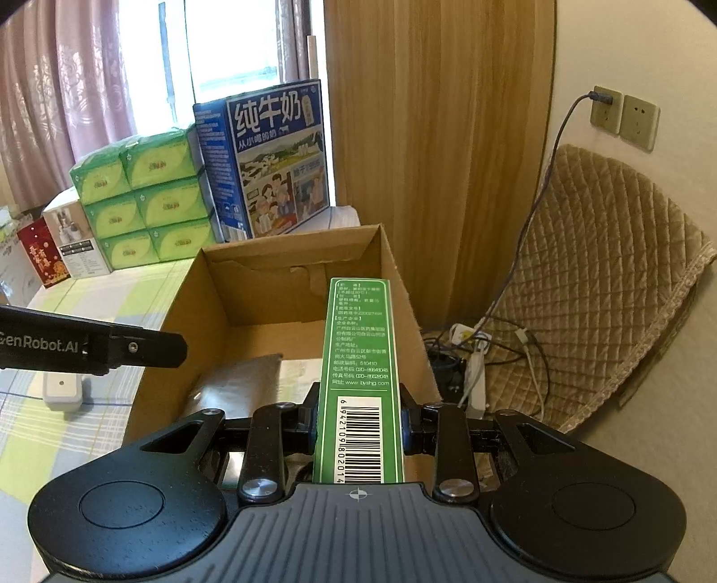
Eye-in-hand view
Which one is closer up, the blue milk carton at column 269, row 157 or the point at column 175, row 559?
point at column 175, row 559
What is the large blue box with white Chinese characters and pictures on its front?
It is a milk carton, labelled as pure milk in Chinese.
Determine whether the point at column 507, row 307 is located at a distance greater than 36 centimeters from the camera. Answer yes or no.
Yes.
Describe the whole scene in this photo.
A black gripper holds a tall green and white box with a barcode in front of an open cardboard box. To the left is a table with a checked cloth, holding green packs and a large blue carton near a curtained window. To the right are a wooden panel, a tangle of cables and a brown quilted seat cover against a pale wall.
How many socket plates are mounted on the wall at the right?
There are two socket plates on the wall.
